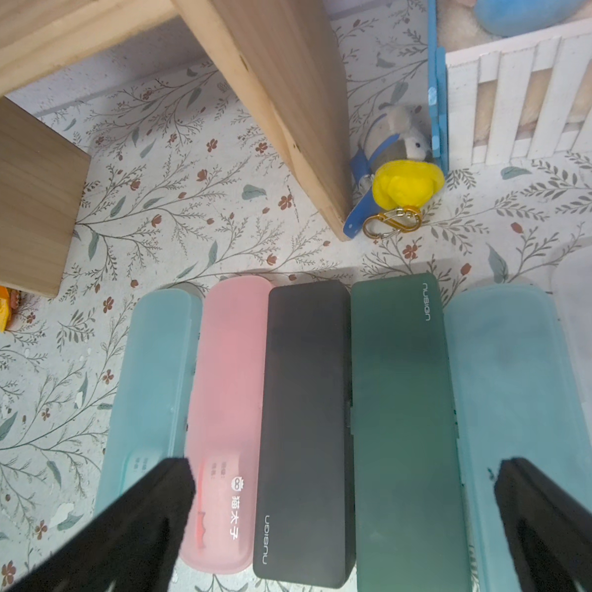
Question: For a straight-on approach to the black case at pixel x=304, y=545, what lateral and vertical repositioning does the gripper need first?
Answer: Left: 1.1 inches, down: 6.1 inches.

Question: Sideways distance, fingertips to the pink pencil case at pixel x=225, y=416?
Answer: Left: 4.1 inches.

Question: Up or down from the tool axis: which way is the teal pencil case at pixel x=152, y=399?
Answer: Down.

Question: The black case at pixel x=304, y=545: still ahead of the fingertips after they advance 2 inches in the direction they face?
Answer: Yes.

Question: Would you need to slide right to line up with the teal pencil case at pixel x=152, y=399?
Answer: No.

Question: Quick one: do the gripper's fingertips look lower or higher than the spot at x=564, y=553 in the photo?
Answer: Higher.

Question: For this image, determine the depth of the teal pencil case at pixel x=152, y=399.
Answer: About 12.0 inches.

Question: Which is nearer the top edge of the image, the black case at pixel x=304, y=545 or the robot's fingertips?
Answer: The robot's fingertips.

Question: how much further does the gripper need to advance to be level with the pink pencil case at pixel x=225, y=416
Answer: About 5.8 inches.

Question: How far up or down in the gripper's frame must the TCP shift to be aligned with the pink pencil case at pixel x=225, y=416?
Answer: Down: 5.2 inches.

